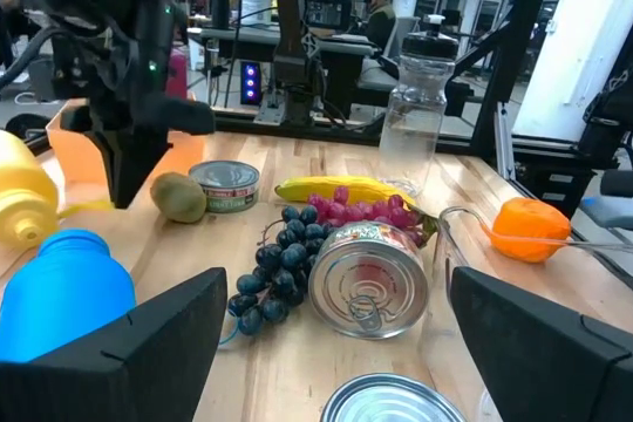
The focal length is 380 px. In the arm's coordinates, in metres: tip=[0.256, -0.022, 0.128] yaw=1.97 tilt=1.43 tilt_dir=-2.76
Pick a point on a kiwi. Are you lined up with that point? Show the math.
Kiwi: pixel (177, 195)
Going straight down, the gripper lands: below the picture
Gap right in the picture ≈ -0.133 m
Gap up in the picture ≈ 0.264 m
Picture right, in the arm's axes = (cos(yaw), sin(yaw)) = (cos(1.97), sin(1.97)) = (-0.389, 0.921)
Picture up, in the arm's axes = (-sin(yaw), cos(yaw)) = (-0.921, -0.389)
Move = gap right × picture right + gap up × picture up = -0.133 × (-0.389, 0.921) + 0.264 × (-0.921, -0.389) = (-0.191, -0.225) m
Target = tip + move = (0.256, -0.022) + (-0.191, -0.225) = (0.065, -0.247) m
Length of the move = √((-0.191)² + (-0.225)²) = 0.295 m
Lined up (within 0.02 m)? 0.295 ≥ 0.02, so no
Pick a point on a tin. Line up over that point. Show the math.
Tin: pixel (224, 185)
Going straight down, the gripper lands: below the picture
Gap right in the picture ≈ -0.093 m
Gap up in the picture ≈ 0.303 m
Picture right, in the arm's axes = (cos(yaw), sin(yaw)) = (cos(1.97), sin(1.97)) = (-0.389, 0.921)
Picture up, in the arm's axes = (-sin(yaw), cos(yaw)) = (-0.921, -0.389)
Move = gap right × picture right + gap up × picture up = -0.093 × (-0.389, 0.921) + 0.303 × (-0.921, -0.389) = (-0.243, -0.204) m
Target = tip + move = (0.256, -0.022) + (-0.243, -0.204) = (0.013, -0.226) m
Length of the move = √((-0.243)² + (-0.204)²) = 0.317 m
Lined up before the move (within 0.02 m)? 0.317 ≥ 0.02, so no
